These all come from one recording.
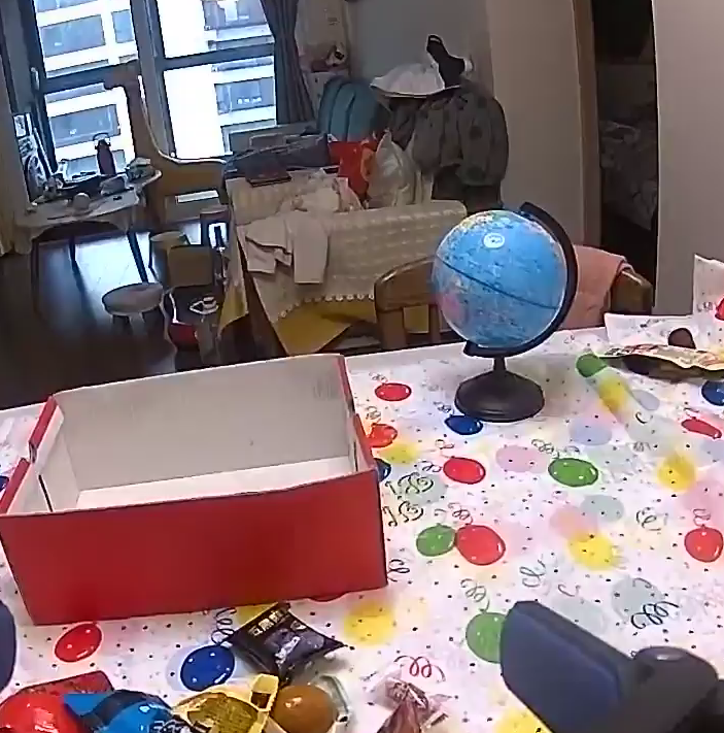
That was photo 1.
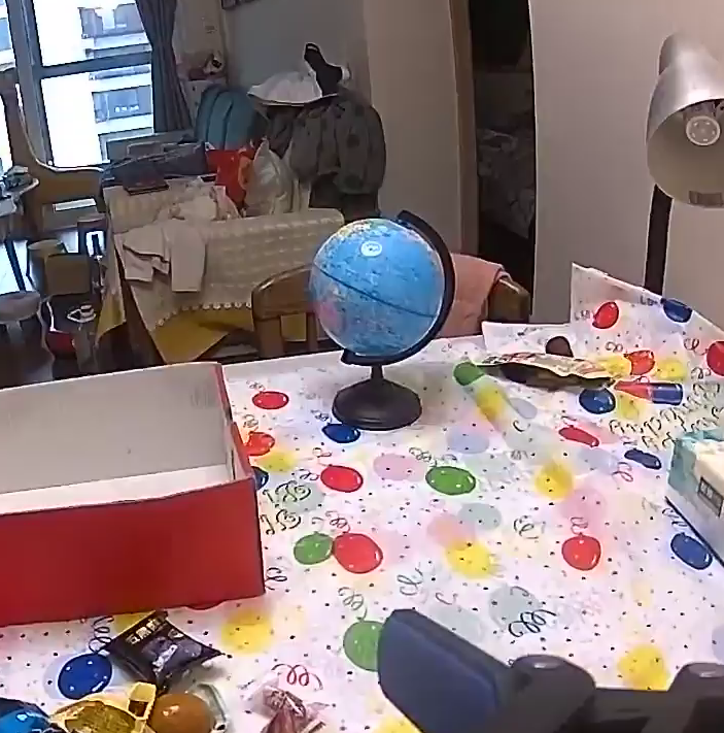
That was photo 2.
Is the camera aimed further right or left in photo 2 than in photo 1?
Right

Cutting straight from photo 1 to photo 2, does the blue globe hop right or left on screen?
Left

